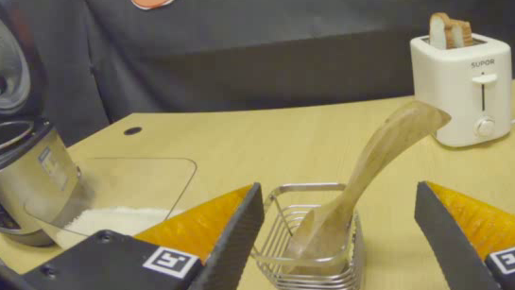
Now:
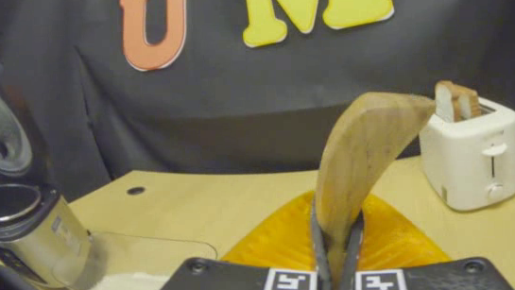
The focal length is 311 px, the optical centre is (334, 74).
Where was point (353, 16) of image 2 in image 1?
out of view
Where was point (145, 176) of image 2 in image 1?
[144, 117]
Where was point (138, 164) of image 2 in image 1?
[137, 107]
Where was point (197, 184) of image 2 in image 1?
[194, 119]
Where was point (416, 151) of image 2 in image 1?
[410, 89]
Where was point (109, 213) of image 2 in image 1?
[106, 149]
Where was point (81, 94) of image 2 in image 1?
[85, 40]
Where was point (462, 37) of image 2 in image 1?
out of view
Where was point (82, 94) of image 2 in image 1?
[86, 40]
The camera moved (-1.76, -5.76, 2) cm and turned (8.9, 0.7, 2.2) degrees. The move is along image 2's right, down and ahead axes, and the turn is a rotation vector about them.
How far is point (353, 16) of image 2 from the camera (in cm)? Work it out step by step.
Same point in image 1: out of view, so can't triangulate
Depth ≈ 60.8 cm
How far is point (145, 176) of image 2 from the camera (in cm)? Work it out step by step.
Same point in image 1: (144, 117)
Lens distortion: too large to triangulate
Depth ≈ 78.1 cm
